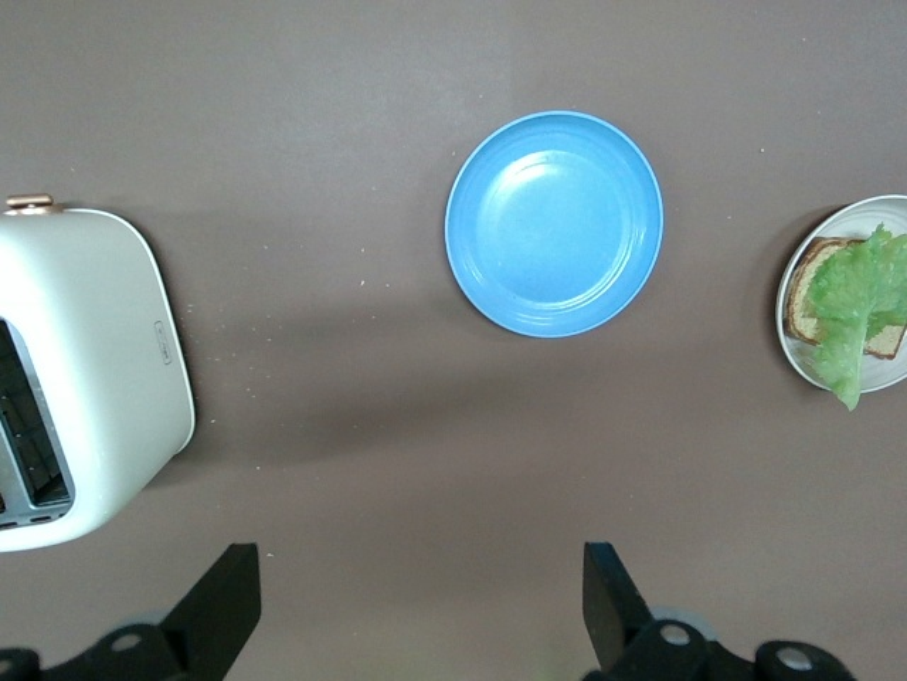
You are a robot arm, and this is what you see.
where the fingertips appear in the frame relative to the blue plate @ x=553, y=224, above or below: below
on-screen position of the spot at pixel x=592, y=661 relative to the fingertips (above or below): below
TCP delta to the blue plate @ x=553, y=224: 0.097 m to the right; 0.143 m up; 0.352 m forward
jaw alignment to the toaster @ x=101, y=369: 0.233 m to the left; 0.028 m up
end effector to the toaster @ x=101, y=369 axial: 0.209 m
